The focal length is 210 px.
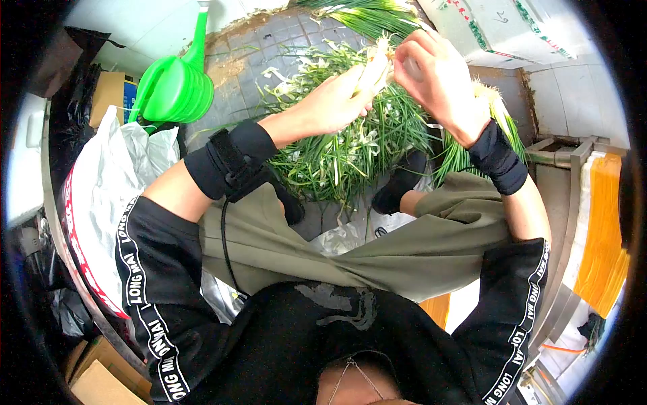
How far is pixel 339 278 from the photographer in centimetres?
39.7

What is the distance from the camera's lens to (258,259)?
32.4 centimetres

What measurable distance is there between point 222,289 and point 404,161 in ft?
2.49

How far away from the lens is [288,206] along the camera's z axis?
0.78 meters

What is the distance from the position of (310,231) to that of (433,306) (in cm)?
62.9

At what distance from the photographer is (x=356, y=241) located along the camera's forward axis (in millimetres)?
631

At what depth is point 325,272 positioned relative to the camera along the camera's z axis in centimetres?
39.6

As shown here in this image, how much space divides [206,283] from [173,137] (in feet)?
1.58

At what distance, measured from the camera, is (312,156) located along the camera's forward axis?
25.49 inches

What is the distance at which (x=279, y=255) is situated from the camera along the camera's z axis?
361mm

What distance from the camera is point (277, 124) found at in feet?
0.68

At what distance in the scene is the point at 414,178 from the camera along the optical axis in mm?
750

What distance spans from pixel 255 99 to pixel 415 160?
636 millimetres

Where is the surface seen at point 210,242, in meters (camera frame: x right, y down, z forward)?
(-0.159, 0.058, 0.262)

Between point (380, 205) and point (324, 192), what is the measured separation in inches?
8.89

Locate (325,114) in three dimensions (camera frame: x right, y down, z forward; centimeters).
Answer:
(0.6, -9.9, 22.0)

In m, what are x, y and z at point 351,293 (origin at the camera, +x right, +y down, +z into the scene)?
(0.060, 0.181, 0.379)

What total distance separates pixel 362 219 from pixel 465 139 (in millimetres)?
605
